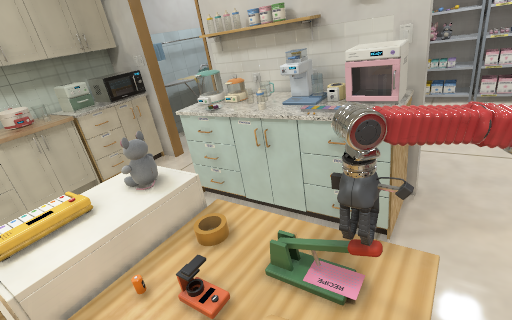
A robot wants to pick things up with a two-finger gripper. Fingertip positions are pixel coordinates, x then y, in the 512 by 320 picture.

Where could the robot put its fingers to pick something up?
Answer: [[131, 291], [148, 281]]

